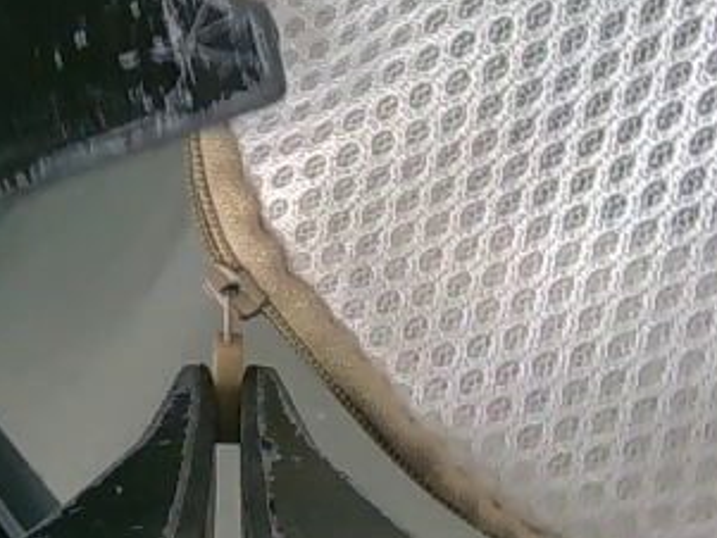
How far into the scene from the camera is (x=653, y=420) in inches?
5.08

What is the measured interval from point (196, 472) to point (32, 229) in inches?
9.53

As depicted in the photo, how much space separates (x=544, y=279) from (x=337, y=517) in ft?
0.19

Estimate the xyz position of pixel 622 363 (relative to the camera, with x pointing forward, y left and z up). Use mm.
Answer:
(130, -35, -13)

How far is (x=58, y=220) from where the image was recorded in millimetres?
310

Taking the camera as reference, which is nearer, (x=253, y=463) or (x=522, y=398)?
(x=253, y=463)

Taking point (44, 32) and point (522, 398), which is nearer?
point (44, 32)

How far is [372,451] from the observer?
0.25 meters

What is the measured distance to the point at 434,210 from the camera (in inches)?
5.28

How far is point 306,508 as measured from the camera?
3.50 inches

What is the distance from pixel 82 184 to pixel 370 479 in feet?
0.45

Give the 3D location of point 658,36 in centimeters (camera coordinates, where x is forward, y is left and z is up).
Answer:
(12.9, -4.0, 3.1)

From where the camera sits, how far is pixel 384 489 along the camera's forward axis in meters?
0.25

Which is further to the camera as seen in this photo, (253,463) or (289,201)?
(289,201)

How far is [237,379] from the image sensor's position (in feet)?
0.43

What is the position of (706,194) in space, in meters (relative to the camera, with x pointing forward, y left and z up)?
(0.129, -0.046, 0.010)

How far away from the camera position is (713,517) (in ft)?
0.41

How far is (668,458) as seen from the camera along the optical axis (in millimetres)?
128

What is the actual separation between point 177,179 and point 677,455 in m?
0.19

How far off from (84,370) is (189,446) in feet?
0.69

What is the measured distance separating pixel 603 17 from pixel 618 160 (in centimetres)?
1.9
